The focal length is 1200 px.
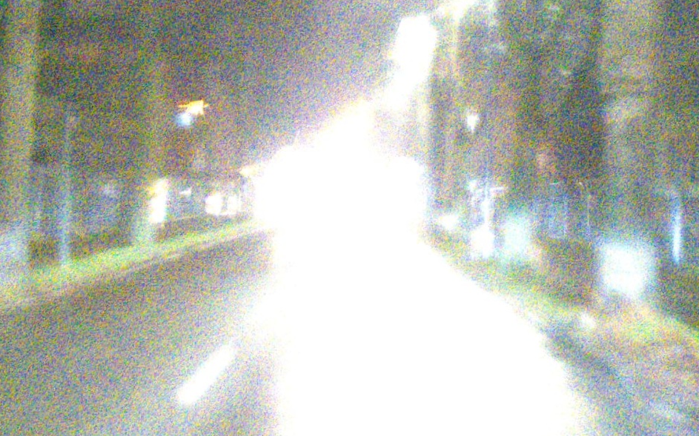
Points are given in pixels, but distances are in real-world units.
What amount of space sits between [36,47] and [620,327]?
33.1 feet

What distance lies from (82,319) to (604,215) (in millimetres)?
6260

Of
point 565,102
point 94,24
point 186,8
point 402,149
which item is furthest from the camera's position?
point 402,149

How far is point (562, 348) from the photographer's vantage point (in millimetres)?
12098

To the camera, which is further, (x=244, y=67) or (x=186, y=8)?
(x=244, y=67)

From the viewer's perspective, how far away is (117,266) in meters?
24.2

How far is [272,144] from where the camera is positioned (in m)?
70.6

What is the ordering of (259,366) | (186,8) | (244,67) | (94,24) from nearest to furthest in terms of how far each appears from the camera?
(259,366)
(94,24)
(186,8)
(244,67)

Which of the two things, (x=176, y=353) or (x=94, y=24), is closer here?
(x=176, y=353)

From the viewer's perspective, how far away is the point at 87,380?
944cm

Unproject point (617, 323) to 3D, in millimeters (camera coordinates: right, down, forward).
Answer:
(2827, 1057, 12563)

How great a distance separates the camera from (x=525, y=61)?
23116 mm

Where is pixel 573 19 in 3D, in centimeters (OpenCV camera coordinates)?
(433, -366, 2291)

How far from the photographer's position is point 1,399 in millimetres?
8731

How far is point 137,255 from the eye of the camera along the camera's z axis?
1063 inches

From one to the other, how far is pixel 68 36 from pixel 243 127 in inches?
1440

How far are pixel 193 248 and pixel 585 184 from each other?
2126 cm

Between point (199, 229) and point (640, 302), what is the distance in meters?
30.5

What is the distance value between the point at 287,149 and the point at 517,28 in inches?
1900

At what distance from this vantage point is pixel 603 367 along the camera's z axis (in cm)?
1078

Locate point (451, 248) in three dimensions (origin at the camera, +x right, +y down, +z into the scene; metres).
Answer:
(2.80, 0.80, 32.75)

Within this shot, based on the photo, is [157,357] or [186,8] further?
[186,8]

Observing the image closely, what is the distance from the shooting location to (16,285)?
1762 cm
